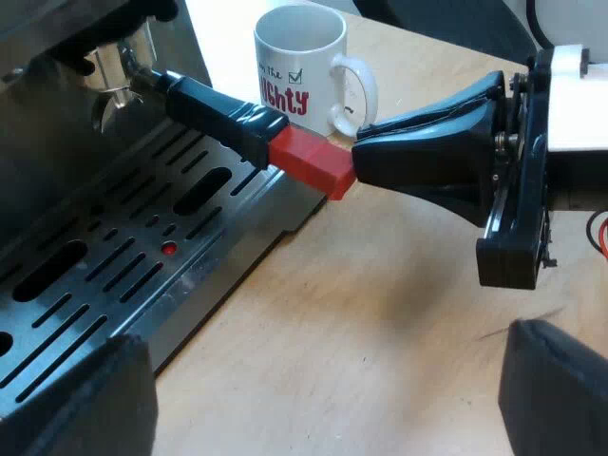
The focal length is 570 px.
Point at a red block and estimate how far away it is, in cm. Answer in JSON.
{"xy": [313, 163], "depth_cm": 29.4}
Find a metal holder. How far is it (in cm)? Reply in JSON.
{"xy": [119, 89], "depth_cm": 34.0}
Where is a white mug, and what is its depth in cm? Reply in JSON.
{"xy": [304, 66], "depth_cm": 48.0}
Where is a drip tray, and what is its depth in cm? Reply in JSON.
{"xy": [104, 275], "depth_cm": 37.5}
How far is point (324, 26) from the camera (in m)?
0.523
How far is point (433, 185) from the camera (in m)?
0.284
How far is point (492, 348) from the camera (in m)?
0.399
